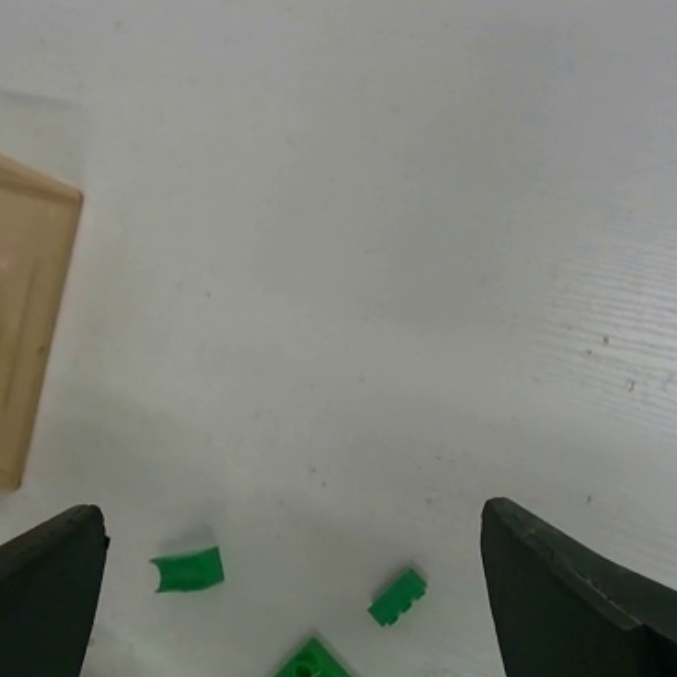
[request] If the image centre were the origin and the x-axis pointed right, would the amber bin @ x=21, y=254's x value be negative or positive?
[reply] negative
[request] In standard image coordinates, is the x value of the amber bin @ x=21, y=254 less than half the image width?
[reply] yes
